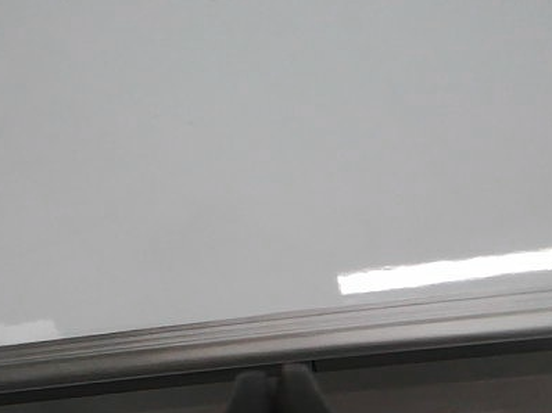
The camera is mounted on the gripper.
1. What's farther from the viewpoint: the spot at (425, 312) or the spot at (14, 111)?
the spot at (14, 111)
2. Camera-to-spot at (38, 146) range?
33.1 centimeters
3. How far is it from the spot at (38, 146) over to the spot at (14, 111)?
2.2 centimeters
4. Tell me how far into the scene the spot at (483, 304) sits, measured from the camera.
28.3 centimeters
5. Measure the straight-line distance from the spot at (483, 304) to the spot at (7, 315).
21.8 centimeters
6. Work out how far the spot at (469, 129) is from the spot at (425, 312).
8.1 centimeters
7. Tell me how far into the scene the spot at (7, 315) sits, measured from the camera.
32.3 centimeters
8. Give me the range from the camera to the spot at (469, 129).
29.4 centimeters
